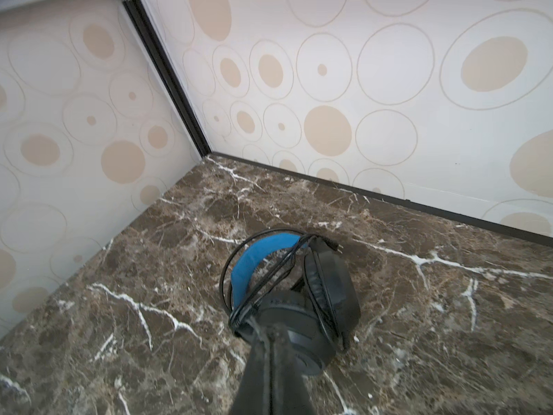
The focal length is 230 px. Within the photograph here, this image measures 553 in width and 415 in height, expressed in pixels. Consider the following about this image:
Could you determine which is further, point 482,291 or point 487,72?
point 482,291

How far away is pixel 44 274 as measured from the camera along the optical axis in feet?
1.72

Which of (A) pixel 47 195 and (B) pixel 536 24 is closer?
(B) pixel 536 24

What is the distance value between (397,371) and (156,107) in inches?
28.96

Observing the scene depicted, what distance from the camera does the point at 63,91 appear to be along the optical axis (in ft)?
1.54

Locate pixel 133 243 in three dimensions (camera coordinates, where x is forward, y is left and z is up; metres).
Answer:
(0.532, 0.330, -0.079)

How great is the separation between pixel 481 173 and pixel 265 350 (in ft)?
1.45

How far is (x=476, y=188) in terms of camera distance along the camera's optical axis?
1.262 feet

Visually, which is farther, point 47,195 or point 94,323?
point 47,195

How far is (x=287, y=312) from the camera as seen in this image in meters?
0.26

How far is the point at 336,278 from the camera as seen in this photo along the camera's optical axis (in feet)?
0.88

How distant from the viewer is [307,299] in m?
0.27

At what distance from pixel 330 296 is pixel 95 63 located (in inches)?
25.55

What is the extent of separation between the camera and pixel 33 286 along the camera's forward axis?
51.4 centimetres

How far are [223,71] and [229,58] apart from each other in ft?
0.14

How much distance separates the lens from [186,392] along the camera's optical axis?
12.44 inches

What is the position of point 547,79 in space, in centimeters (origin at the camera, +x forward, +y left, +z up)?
(26.4, -30.3, 13.4)

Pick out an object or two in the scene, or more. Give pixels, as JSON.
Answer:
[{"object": "thin black cable", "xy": [261, 281]}]
